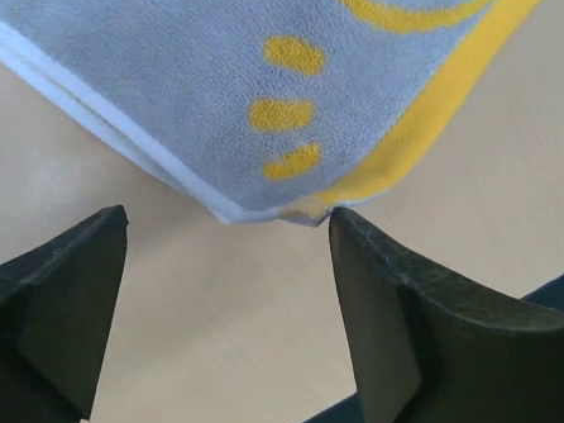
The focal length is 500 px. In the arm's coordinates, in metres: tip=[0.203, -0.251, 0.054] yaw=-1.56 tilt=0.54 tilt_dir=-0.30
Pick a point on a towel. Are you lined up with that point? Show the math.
Towel: pixel (269, 23)
Going straight down, the gripper lands at: (214, 175)
Error right in the image ≈ 0.020 m
Error up in the image ≈ 0.053 m
Image right, in the arm's axes = (cos(yaw), sin(yaw)) = (cos(-1.56), sin(-1.56)) = (0.011, -1.000)
Image up, in the arm's axes = (-sin(yaw), cos(yaw)) = (1.000, 0.011)
Move = error right × image right + error up × image up = 0.020 × (0.011, -1.000) + 0.053 × (1.000, 0.011) = (0.053, -0.019) m
Goal = tip + move = (0.203, -0.251) + (0.053, -0.019) = (0.256, -0.270) m
Length of the move = √(0.053² + (-0.019)²) = 0.056 m
Lined up (within 0.02 m)? 0.056 ≥ 0.02, so no
